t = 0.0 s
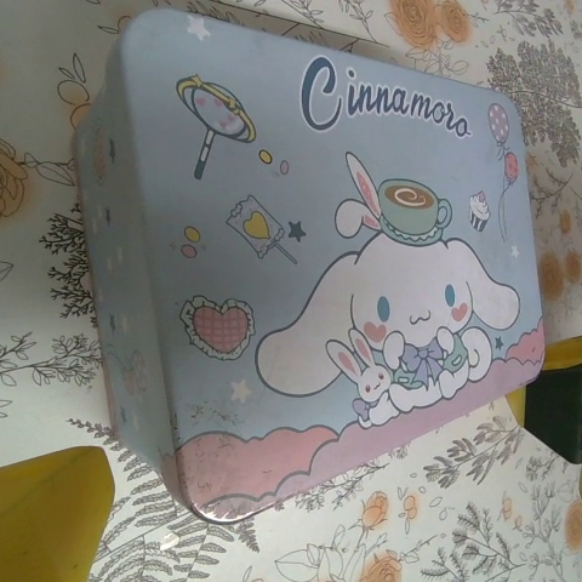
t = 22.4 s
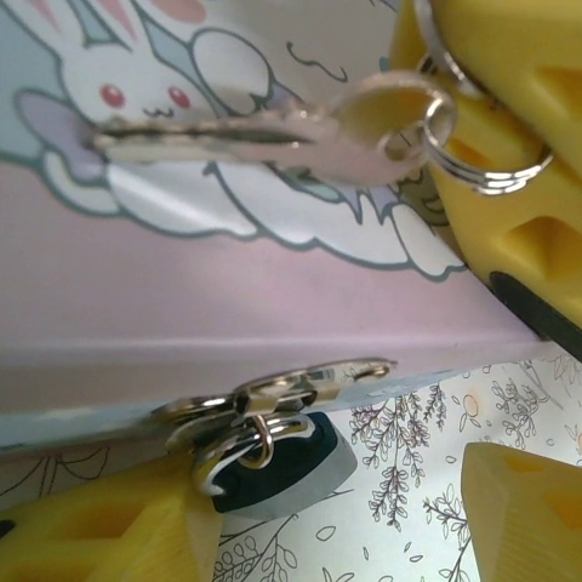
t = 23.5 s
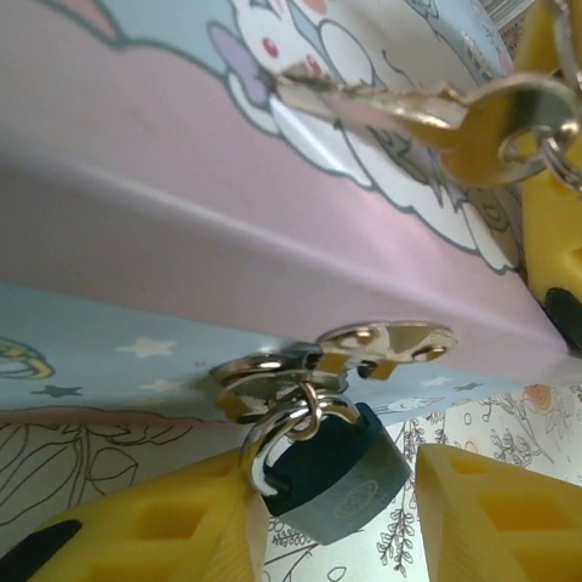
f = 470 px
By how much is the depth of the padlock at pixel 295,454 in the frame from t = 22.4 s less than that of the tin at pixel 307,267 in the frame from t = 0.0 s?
5 centimetres
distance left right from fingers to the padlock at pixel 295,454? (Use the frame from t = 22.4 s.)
Left: 1 centimetre
